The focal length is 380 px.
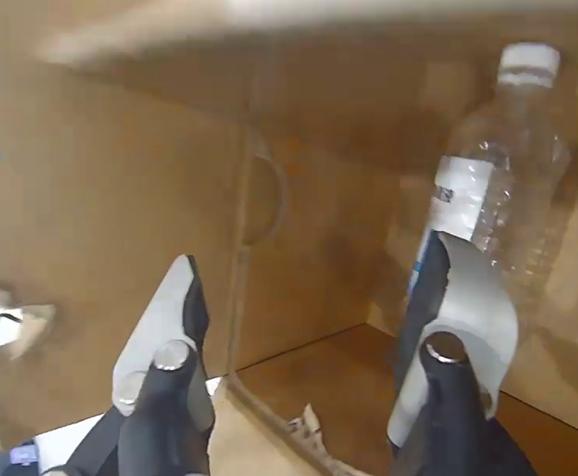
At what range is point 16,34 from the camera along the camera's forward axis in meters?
0.14

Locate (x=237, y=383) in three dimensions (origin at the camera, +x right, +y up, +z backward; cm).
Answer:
(-3.4, -9.2, -23.3)

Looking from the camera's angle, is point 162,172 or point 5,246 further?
point 162,172

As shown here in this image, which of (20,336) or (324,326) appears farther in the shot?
(324,326)

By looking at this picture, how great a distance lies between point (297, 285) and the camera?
253 millimetres

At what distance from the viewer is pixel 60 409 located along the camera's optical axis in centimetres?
17.6

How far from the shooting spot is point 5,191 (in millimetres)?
144

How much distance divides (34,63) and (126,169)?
4.9cm

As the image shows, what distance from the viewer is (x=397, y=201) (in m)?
0.29

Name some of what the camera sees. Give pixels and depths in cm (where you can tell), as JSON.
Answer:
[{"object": "box", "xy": [135, 174], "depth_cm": 17.1}, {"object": "clear plastic bottle", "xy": [513, 174]}]

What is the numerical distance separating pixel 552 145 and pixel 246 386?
22.6cm

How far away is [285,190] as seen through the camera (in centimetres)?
22.4

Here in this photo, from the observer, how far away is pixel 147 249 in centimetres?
18.3

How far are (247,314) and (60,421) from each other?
0.11 m

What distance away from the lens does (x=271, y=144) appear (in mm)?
210

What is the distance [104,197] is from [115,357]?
80 millimetres

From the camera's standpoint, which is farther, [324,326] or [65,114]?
[324,326]

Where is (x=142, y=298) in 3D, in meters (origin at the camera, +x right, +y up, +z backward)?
(-0.073, -0.030, -0.188)
